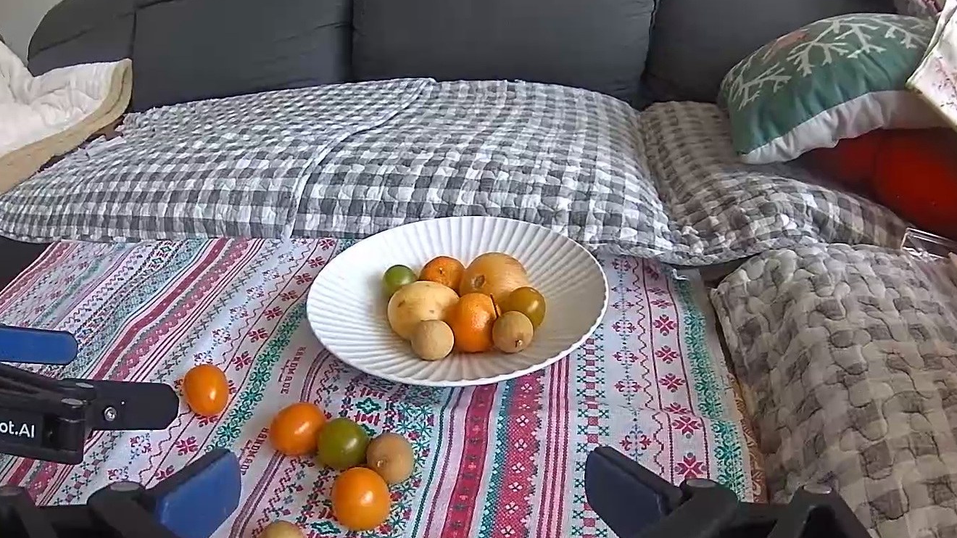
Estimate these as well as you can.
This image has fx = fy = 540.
How wide does the hand have to open to take the orange tomato at column 293, row 431?
29 mm.
the depth at the patterned cloth at column 866, row 366?
232 mm.
Give the 3D distance separating the patterned cloth at column 866, row 366 and the white plate at column 346, row 297.
361 mm.
